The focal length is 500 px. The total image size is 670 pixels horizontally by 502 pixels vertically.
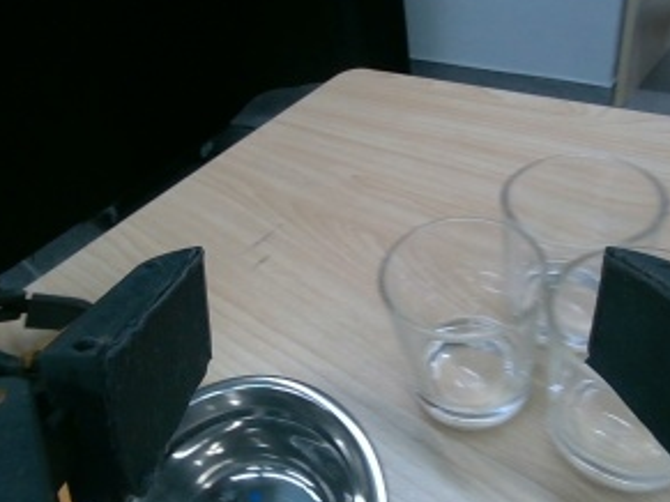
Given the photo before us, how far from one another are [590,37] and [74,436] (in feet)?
5.328

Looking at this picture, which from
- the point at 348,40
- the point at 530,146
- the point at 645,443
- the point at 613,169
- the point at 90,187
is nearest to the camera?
the point at 645,443

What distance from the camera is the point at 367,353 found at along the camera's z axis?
301mm

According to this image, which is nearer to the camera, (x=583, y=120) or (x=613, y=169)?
(x=613, y=169)

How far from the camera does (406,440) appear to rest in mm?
255

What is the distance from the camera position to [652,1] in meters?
1.320

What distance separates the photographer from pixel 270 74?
161.1cm

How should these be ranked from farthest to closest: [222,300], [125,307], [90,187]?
1. [90,187]
2. [222,300]
3. [125,307]

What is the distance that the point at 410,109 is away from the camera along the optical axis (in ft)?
1.658

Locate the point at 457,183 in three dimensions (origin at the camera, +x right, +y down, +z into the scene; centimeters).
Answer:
(9.9, -5.5, 40.0)

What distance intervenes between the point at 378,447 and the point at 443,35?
1.650 m

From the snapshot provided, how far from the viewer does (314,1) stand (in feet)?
4.823

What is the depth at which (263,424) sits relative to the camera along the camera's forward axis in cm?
25.0

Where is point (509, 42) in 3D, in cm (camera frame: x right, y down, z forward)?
(54.6, -65.0, 152.0)

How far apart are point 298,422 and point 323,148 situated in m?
0.308

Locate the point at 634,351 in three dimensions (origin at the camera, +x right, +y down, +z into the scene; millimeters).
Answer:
(52, 17, 85)

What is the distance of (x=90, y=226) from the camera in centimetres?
154.8

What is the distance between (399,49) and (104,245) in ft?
4.340

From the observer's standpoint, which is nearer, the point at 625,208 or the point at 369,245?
the point at 625,208

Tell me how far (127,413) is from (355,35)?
1.594m

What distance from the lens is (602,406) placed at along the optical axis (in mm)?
230

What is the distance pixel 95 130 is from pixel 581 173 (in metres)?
1.257

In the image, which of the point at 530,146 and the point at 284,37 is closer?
the point at 530,146
